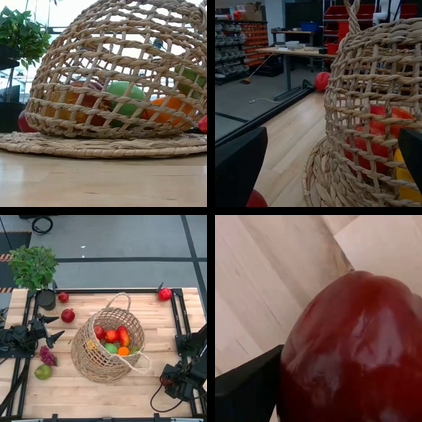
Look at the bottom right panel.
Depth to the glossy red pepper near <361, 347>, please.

0.065 meters

